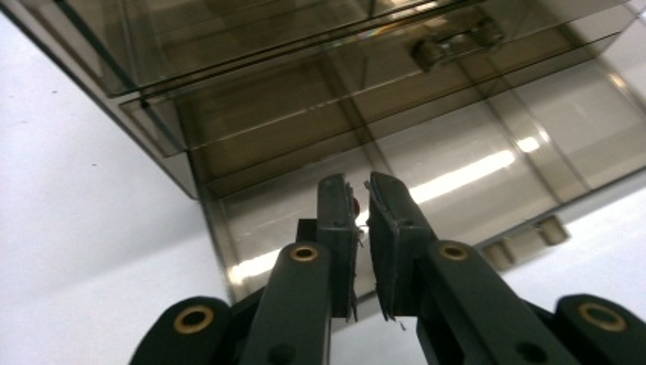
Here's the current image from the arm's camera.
which is nearer, the surface at (38,271) or the surface at (489,280)
I'd say the surface at (489,280).
The surface at (43,241) or the surface at (520,81): which one is farther away from the camera?
the surface at (520,81)
For this image, is the camera closer to the surface at (581,142) or not, when compared with the surface at (401,49)?
No.
Given 2.9 in, is the box at (366,114) nearer the camera than that?
No.
Tell me the distance from the camera to the surface at (346,130). (Unit: inches)
5.8 in.
Distance, the surface at (43,241) to the box at (366,114) (inches)?
About 6.1 in, straight-line.
How far apart, point to point, are the surface at (489,280) and the surface at (520,81) (inches)?
It comes to 6.0 in.
